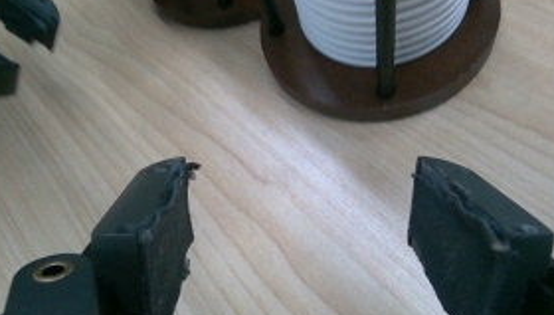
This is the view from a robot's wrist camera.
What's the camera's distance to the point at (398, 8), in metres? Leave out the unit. 0.160
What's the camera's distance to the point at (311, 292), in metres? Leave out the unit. 0.163
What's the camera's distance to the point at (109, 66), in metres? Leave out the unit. 0.245
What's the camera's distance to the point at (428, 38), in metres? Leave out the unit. 0.176
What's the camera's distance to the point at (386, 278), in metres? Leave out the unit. 0.159
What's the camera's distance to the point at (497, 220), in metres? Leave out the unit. 0.070
